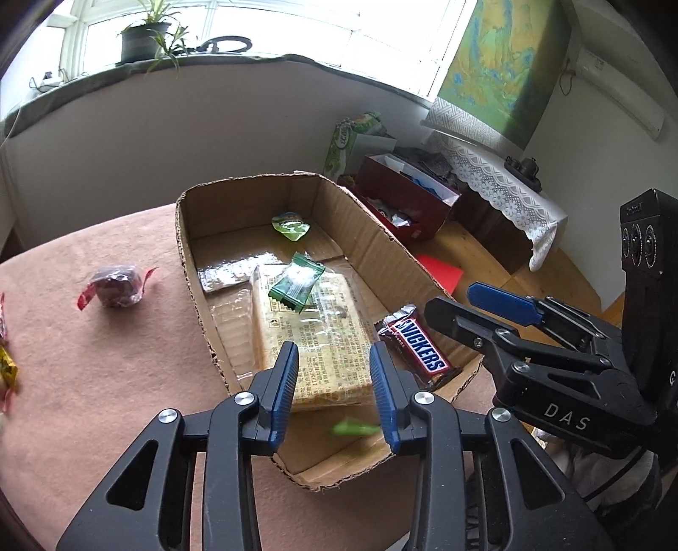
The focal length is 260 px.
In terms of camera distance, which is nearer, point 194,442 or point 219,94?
point 194,442

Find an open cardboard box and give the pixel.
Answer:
(198,271)

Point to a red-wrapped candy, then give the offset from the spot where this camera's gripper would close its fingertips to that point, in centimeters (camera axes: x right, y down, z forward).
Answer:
(116, 284), offset (-17.6, -3.3, 2.7)

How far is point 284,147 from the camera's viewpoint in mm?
748

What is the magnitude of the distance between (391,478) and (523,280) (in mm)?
1112

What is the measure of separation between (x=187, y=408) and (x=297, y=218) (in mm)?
215

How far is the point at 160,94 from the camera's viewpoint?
40.3 cm

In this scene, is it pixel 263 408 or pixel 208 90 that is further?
pixel 208 90

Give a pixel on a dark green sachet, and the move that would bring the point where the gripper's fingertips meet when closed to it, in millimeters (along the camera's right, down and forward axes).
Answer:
(296, 284), offset (-25, -33, 47)

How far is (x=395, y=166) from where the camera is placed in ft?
2.61

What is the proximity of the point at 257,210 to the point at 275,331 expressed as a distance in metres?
0.17

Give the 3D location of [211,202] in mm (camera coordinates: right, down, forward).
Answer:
(-122, -79, 231)

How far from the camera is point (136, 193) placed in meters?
0.55

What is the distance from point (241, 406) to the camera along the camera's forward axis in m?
0.07

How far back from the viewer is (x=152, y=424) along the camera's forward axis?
0.06 m

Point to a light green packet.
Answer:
(290, 224)

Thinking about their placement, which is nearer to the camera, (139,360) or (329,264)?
(139,360)

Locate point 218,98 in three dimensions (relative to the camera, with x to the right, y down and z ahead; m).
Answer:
(-0.302, -0.478, 0.509)

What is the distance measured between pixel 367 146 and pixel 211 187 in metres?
0.70

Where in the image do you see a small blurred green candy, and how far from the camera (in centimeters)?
[354,427], 15.6 centimeters

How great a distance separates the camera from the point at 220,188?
0.752 ft

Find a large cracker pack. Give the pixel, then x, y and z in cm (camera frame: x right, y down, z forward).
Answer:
[313, 339], at (-1.3, 3.6, 16.0)

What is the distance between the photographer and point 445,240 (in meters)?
0.90
